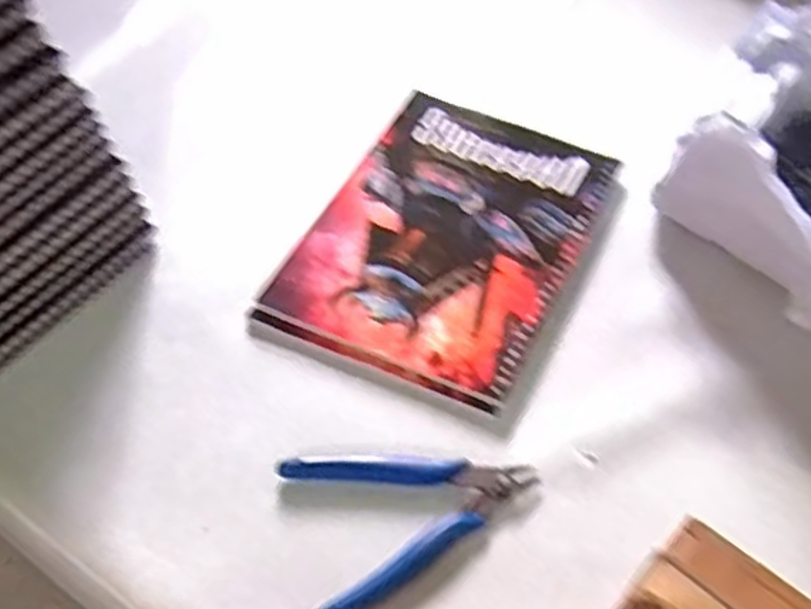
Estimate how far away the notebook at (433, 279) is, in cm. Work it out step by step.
Edge pixels: (321, 211), (569, 304)
Real span ≈ 15.6 cm
Span in the image = sqrt((569 - 321)^2 + (304 - 211)^2) = 265 px
Focal length ≈ 840 px
Distance from the camera = focal length * real span / span in the image = 840 * 15.6 / 265 = 49.4 cm
